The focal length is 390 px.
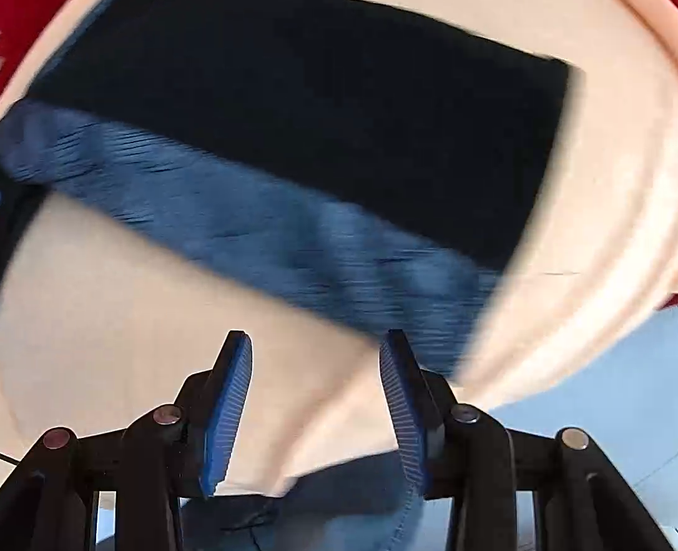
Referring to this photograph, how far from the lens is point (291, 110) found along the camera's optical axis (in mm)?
162

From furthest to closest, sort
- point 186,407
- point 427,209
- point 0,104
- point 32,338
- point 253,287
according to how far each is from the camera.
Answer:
point 0,104 → point 32,338 → point 253,287 → point 427,209 → point 186,407

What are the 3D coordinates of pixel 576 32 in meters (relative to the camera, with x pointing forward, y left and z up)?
(0.150, -0.135, 0.129)

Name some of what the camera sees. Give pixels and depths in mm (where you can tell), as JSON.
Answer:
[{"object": "pants", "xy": [323, 99]}, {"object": "waistband", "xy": [260, 230], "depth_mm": 170}]

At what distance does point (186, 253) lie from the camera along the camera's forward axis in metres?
0.195

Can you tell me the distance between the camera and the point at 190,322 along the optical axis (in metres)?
0.202

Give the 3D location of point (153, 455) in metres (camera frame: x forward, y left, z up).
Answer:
(0.062, 0.035, -0.036)

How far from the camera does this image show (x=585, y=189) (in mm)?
157

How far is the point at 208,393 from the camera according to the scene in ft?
0.287

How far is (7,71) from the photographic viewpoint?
29.7 centimetres

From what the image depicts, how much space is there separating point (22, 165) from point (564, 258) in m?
0.340

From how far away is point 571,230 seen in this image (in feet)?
0.525

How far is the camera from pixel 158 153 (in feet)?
0.554

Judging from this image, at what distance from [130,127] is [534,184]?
0.202m

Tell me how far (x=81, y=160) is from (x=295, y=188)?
140mm

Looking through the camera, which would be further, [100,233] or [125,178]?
[100,233]

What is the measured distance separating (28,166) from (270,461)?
10.10 inches

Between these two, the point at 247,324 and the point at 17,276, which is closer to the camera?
the point at 247,324
